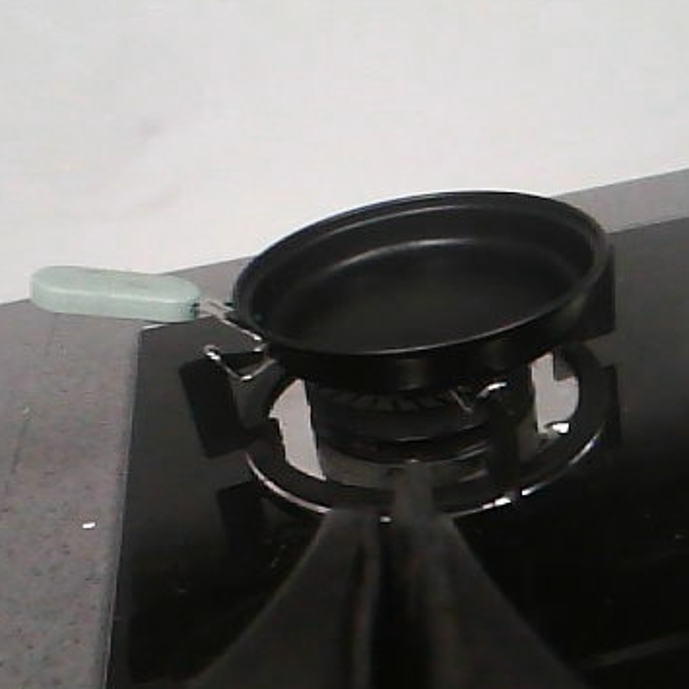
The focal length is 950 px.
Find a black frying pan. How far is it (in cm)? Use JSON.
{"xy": [445, 290], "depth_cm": 45.3}
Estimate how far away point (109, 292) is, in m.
0.38
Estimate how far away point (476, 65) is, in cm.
66.6
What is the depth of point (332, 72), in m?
0.65
